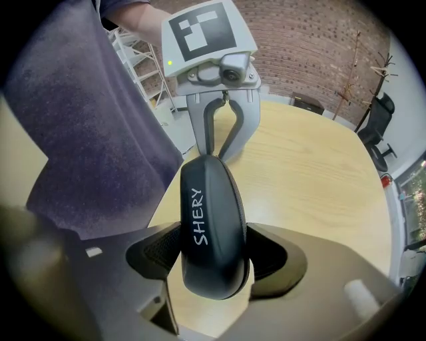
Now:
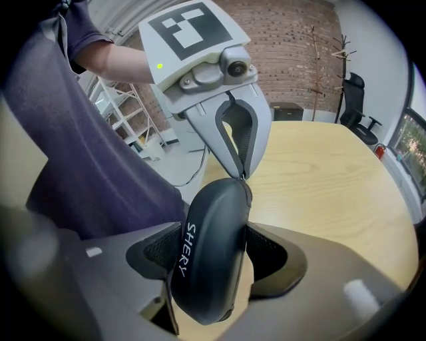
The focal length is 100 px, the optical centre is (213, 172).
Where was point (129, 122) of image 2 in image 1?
[142, 83]
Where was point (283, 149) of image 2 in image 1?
[285, 129]
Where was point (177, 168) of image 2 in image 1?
[183, 136]
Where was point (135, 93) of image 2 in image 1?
[153, 55]
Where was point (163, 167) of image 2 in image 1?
[170, 133]
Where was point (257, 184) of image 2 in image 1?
[250, 150]
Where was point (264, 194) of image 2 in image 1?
[253, 158]
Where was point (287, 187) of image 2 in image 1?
[277, 159]
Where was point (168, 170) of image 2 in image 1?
[174, 136]
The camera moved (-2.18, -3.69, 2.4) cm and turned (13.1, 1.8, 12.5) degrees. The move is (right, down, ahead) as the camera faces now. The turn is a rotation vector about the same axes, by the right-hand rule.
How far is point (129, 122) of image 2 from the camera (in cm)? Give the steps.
Match in image 1: (142, 83)
Lens distortion: too large to triangulate
Estimated depth ≈ 177.8 cm
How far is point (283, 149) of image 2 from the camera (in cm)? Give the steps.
Match in image 1: (285, 129)
Lens distortion: too large to triangulate
Estimated depth ≈ 21.9 cm
